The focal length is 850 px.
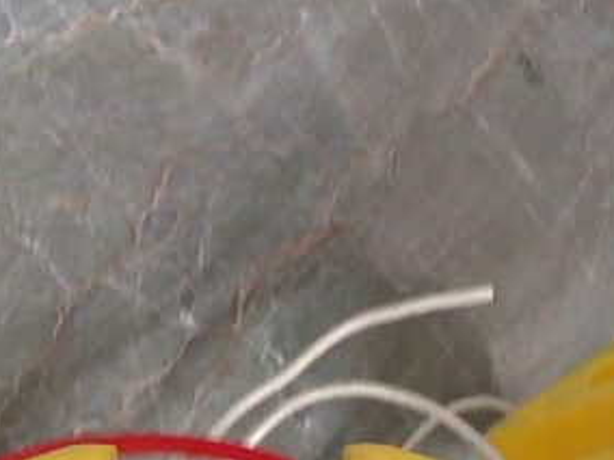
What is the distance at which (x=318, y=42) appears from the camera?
17.0 centimetres

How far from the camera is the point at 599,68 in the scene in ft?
0.702

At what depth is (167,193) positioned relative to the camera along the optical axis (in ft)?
0.492

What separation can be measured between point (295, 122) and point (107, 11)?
1.66 inches

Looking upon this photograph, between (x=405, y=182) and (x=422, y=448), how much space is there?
0.174ft

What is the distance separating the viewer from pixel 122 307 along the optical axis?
5.66 inches

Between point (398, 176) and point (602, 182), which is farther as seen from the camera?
point (602, 182)

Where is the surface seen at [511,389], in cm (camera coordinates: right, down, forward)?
(4.3, 3.4, 18.9)

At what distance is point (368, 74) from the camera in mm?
176

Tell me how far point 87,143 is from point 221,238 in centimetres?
3.0

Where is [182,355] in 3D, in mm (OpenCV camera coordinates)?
(-22, 22, 149)

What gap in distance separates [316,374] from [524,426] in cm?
3.8

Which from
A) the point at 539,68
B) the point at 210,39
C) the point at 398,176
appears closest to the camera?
the point at 210,39

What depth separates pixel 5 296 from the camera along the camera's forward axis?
13.4cm

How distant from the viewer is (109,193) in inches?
5.68

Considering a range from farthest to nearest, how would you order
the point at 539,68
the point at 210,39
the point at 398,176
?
the point at 539,68 > the point at 398,176 > the point at 210,39

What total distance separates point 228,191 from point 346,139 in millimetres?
29

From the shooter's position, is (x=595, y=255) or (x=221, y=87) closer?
(x=221, y=87)

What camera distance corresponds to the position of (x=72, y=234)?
0.140 meters

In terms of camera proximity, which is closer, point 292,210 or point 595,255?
point 292,210

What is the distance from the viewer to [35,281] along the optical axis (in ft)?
0.447

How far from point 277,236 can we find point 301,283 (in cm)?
1.0

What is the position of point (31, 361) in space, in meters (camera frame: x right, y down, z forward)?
(-0.044, 0.021, 0.135)
